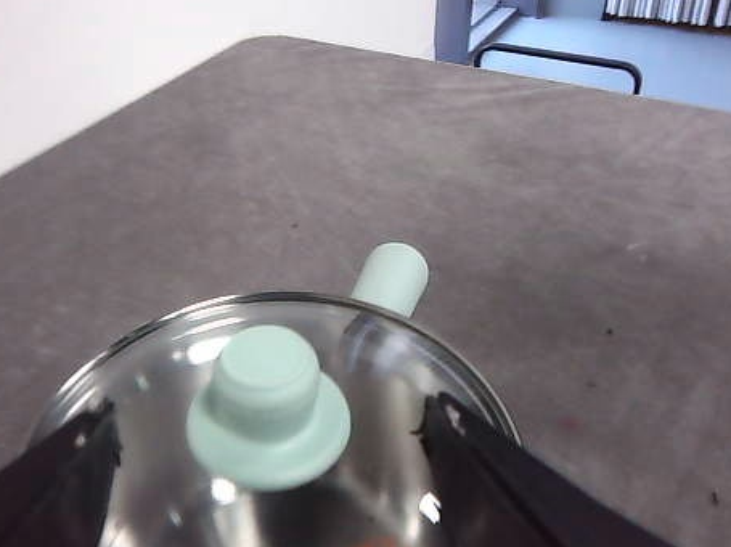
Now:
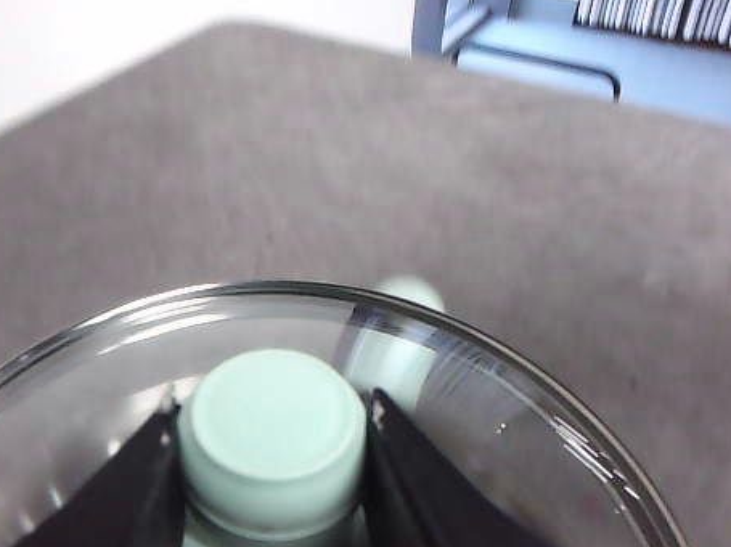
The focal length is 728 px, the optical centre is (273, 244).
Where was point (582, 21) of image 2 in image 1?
[611, 14]
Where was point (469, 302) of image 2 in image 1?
[469, 271]
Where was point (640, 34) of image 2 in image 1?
[670, 23]
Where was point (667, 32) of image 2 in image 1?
[698, 20]
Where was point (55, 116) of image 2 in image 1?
[105, 127]
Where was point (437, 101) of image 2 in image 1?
[447, 99]
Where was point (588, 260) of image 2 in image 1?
[577, 232]
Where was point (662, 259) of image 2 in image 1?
[645, 229]
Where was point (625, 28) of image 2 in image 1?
[655, 18]
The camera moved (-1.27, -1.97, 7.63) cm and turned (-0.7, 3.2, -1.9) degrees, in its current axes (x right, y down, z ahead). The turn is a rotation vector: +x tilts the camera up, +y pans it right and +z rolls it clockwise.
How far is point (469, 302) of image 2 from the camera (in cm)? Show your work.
Match in image 1: (469, 271)
Lens distortion: small
Without the rotation = (469, 271) rotated by (0.7, -3.2, 1.9) degrees = (425, 268)
Parallax in x = 425 - 469 = -44 px
Pixels from centre = 425 - 273 = 152 px
Depth = (focal length * move right - pixels from centre * move ahead) / parallax = (728 * (-1.27) - 152 * 7.63) / (-44) = (-924.56 - 1159.76) / (-44) = -2084.32 / (-44) = 47.4 cm
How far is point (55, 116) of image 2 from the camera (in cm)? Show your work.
Match in image 1: (105, 127)
Lens distortion: small
Without the rotation = (105, 127) rotated by (0.7, -3.2, 1.9) degrees = (65, 110)
Parallax in x = 65 - 55 = 10 px
Pixels from centre = 65 - 273 = -208 px
Depth = (focal length * move right - pixels from centre * move ahead) / parallax = (728 * (-1.27) - (-208) * 7.63) / 10 = (-924.56 - (-1587.04)) / 10 = 662.48 / 10 = 66.2 cm
